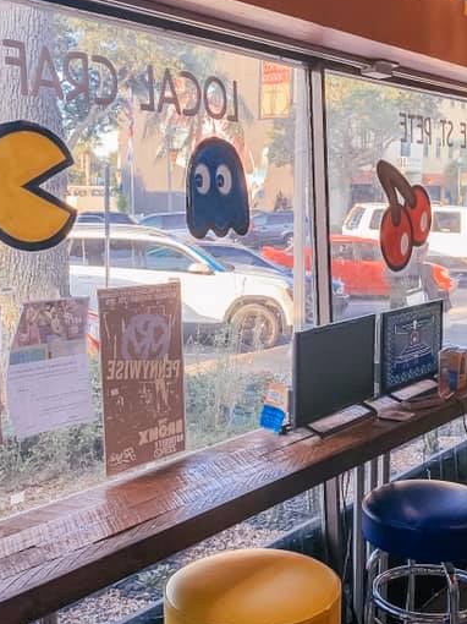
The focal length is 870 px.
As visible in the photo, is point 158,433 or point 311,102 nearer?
point 158,433

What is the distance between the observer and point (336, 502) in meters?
2.66

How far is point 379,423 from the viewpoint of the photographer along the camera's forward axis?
230 centimetres

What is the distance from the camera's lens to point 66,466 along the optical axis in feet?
6.08

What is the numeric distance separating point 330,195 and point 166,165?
0.72 m

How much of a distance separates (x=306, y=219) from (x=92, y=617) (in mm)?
1217

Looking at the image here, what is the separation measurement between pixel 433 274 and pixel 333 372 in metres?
0.97

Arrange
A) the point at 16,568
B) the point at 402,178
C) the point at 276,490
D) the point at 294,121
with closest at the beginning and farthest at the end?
the point at 16,568
the point at 276,490
the point at 294,121
the point at 402,178

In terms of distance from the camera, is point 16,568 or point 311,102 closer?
point 16,568

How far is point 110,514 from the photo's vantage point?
1.73 m

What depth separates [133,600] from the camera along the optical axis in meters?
2.18

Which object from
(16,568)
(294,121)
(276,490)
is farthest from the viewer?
(294,121)

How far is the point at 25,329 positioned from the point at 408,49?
4.55 feet

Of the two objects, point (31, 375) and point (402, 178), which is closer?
point (31, 375)

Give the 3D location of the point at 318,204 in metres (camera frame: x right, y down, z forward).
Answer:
(0.25, -0.31, 2.52)

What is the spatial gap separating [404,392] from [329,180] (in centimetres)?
67

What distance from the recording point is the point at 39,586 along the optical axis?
56.0 inches

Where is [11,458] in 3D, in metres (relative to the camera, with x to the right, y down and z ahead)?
(-0.44, 0.29, 1.75)

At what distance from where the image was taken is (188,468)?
2020 millimetres

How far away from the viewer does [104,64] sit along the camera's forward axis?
1.87m

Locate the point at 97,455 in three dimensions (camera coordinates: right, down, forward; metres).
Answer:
(-0.29, 0.31, 1.91)

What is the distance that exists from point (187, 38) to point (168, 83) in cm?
12

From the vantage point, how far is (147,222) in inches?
78.3
